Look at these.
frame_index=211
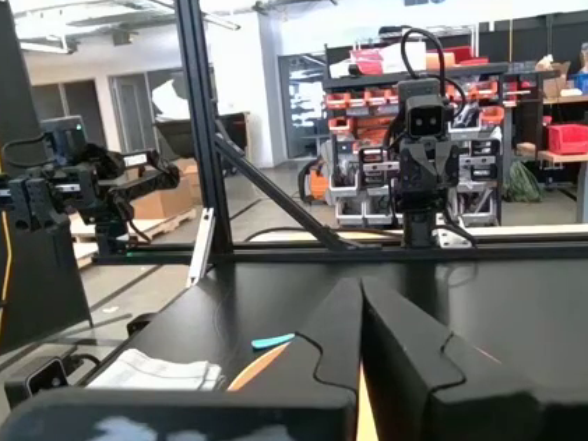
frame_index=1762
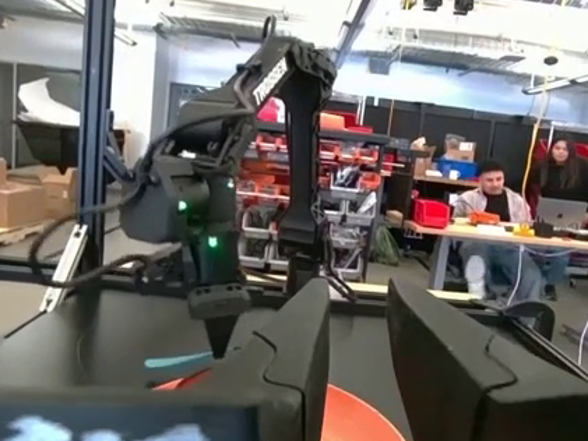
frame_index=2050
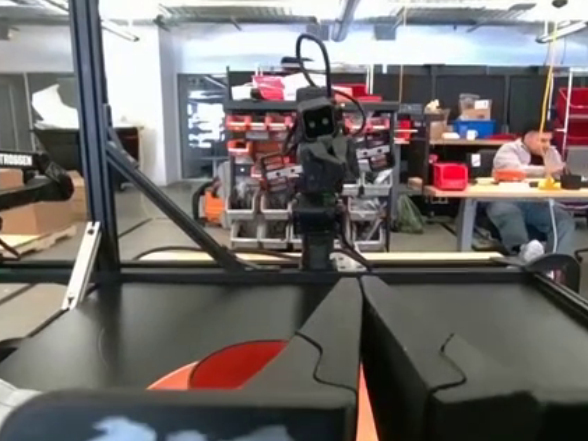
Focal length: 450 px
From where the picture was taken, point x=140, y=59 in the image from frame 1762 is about 4.84 meters away.
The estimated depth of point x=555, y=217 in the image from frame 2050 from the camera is 2.71 meters.
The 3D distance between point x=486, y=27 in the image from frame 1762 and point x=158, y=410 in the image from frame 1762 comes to 4.86 meters.
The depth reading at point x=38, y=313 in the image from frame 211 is 2.35 meters.
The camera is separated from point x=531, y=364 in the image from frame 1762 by 0.06 meters.
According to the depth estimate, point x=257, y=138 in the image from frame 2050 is 2.42 meters from the camera.
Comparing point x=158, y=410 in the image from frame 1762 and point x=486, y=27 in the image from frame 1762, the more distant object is point x=486, y=27 in the image from frame 1762.
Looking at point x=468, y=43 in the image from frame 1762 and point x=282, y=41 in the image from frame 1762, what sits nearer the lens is point x=282, y=41 in the image from frame 1762.
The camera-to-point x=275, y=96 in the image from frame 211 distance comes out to 5.34 meters.
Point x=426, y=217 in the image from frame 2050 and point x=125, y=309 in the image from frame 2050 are 4.01 meters apart.
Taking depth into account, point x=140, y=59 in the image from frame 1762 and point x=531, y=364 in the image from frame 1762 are 5.36 meters apart.
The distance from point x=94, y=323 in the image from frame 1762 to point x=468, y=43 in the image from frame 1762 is 4.73 meters.
